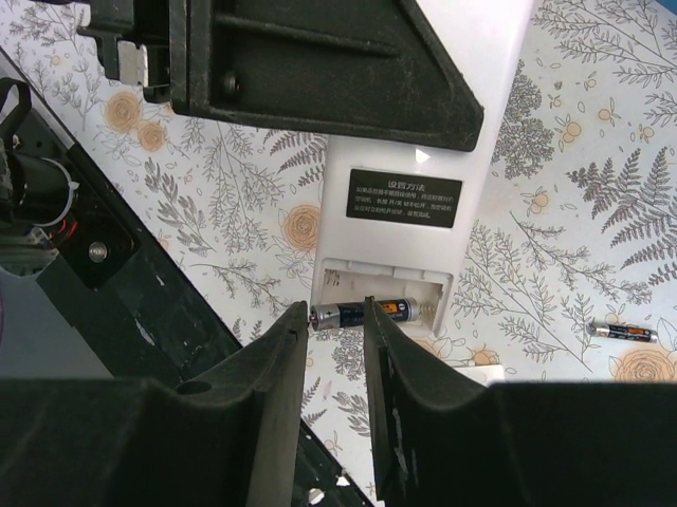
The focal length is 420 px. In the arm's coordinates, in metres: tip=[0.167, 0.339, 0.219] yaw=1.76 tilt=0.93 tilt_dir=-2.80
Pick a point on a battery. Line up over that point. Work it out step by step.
Battery: pixel (332, 316)
Where the gripper would land: (337, 310)
Error right in the image ≈ -0.002 m
Error up in the image ≈ -0.003 m
Image right, in the arm's axes = (cos(yaw), sin(yaw)) = (cos(1.76), sin(1.76)) = (-0.188, 0.982)
Image up, in the arm's axes = (-sin(yaw), cos(yaw)) = (-0.982, -0.188)
Move = error right · image right + error up · image up = -0.002 · (-0.188, 0.982) + (-0.003) · (-0.982, -0.188) = (0.003, -0.001) m
New position = tip + move = (0.167, 0.339) + (0.003, -0.001) = (0.170, 0.338) m
Distance to move = √(0.003² + (-0.001)²) = 0.003 m
Lined up before the move (within 0.02 m)? 0.003 < 0.02, so yes
